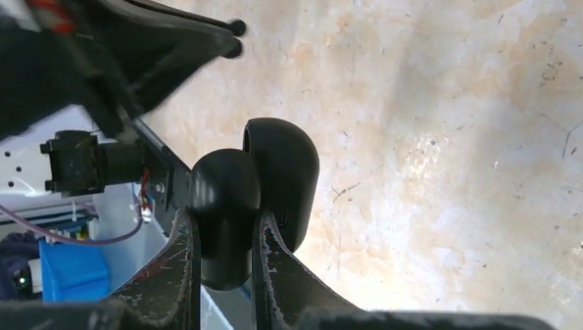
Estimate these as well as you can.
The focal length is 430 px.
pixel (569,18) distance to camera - 19.7 centimetres.
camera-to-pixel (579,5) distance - 19.3 centimetres.
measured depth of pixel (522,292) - 22.6 centimetres.
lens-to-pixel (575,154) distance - 20.1 centimetres.
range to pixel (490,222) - 23.4 centimetres.
